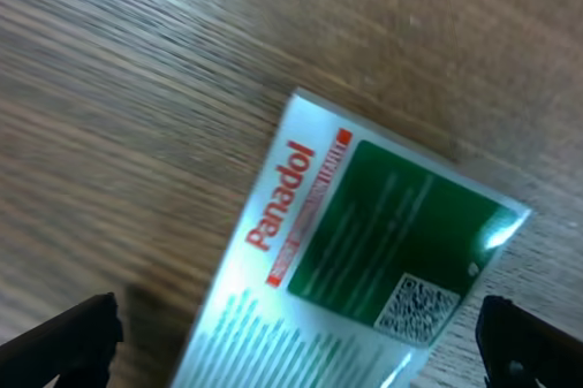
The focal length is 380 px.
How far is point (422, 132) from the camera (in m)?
0.093
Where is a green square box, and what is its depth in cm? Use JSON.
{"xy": [408, 226], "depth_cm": 7.1}
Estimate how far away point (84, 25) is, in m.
0.084
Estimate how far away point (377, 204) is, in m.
0.070
